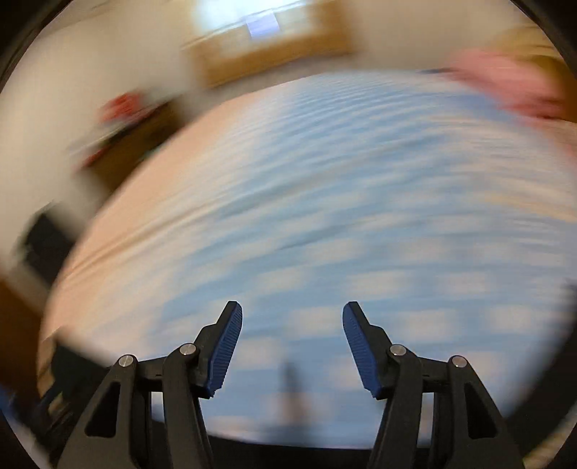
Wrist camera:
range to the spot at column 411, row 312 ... 16.0 centimeters
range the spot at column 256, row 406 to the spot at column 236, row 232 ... 20.2 centimeters
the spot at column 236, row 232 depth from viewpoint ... 27.6 centimeters
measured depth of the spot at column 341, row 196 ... 26.6 centimeters
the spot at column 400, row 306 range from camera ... 16.6 centimeters
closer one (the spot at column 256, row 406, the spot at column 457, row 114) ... the spot at column 256, row 406
